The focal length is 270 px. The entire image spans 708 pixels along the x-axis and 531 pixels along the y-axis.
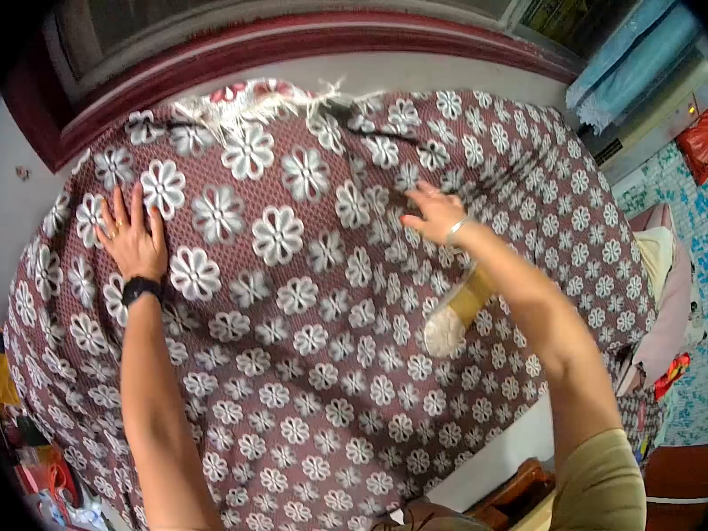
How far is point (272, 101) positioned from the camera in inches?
14.23

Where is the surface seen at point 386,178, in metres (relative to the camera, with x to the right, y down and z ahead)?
(0.064, -0.177, 0.528)

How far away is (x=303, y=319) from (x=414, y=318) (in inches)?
15.65

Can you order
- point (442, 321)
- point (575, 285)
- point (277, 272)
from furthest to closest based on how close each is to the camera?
1. point (575, 285)
2. point (442, 321)
3. point (277, 272)

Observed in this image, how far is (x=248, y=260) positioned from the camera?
15.19 inches

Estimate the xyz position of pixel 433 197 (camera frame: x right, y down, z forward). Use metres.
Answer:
(0.127, -0.111, 0.415)

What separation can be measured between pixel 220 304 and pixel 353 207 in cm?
27.6

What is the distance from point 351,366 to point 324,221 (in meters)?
0.425

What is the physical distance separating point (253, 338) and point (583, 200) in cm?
115.0

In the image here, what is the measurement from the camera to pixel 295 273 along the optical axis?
45.0 centimetres

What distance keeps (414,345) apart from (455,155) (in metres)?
0.549

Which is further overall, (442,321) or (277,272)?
(442,321)

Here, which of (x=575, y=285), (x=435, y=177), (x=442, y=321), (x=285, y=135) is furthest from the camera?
(x=575, y=285)

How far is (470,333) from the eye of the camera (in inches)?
32.36

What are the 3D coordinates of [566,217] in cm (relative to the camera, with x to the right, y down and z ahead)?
(81.8, -19.5, 80.2)

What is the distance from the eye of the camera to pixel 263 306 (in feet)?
1.545

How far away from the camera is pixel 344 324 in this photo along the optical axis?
0.612m

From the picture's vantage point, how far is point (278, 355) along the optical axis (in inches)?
22.68

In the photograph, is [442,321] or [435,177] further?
[442,321]

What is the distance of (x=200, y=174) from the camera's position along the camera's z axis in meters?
0.327

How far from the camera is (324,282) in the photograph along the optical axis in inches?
19.64

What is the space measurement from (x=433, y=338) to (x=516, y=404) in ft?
1.560

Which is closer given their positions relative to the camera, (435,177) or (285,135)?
(285,135)
